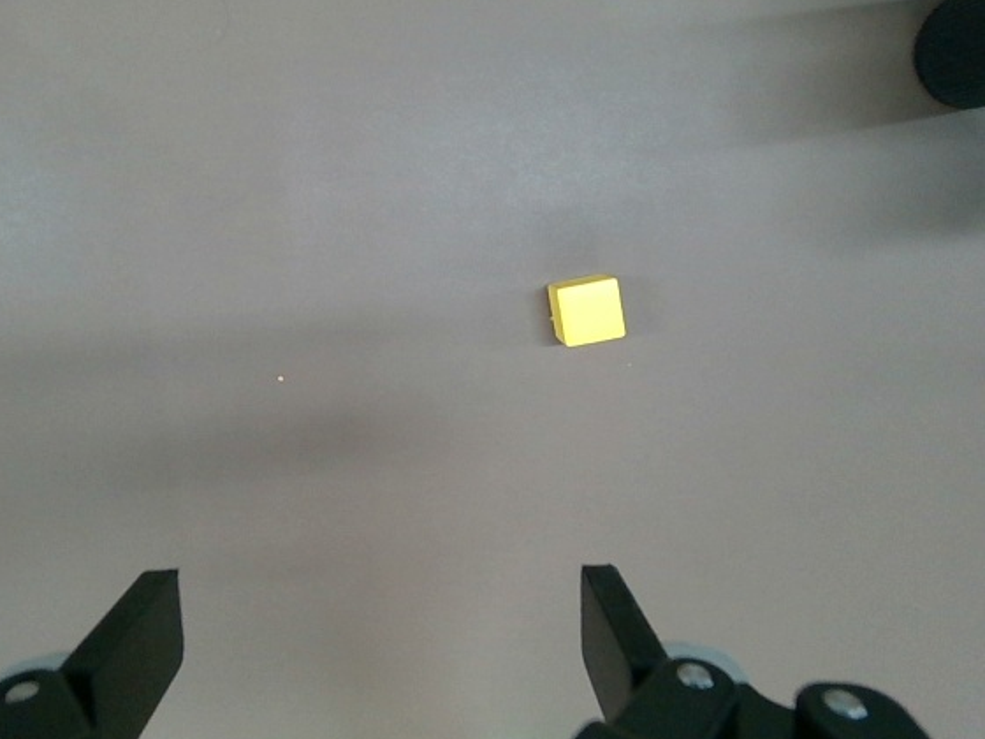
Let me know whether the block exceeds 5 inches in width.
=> No
